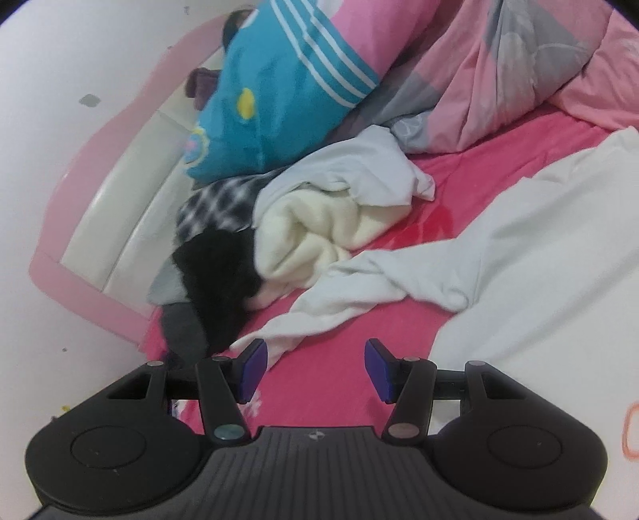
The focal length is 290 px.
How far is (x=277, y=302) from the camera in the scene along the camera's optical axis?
1.590ft

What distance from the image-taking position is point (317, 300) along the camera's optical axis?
35.7 centimetres

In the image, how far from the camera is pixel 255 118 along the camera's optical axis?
47.5 cm

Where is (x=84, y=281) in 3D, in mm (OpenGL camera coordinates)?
(-781, -26, -784)

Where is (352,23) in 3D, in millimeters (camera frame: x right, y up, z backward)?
(51, 359, -314)

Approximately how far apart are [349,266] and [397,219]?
9.9 centimetres

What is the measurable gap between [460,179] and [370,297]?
0.192m

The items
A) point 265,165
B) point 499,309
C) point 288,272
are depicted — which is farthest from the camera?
point 265,165

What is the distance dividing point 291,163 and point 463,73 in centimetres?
34.2

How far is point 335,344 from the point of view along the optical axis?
354mm

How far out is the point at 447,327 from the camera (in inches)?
10.04

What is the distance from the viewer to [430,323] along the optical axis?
0.922ft

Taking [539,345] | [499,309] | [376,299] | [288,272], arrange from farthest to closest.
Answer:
[288,272] → [376,299] → [499,309] → [539,345]

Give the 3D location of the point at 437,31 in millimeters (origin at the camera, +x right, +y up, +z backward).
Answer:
(169, 338, -287)

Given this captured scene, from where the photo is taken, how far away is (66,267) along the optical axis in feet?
2.428

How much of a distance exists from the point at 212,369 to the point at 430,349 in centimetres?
23.5

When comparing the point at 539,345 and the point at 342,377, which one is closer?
the point at 539,345

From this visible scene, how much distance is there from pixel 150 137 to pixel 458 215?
1.020 m

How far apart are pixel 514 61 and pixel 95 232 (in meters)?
1.142

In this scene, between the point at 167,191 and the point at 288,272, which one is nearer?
the point at 288,272

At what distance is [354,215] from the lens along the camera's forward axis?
0.399m

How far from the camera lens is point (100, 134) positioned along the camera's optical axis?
778 mm

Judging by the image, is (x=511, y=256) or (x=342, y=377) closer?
(x=511, y=256)
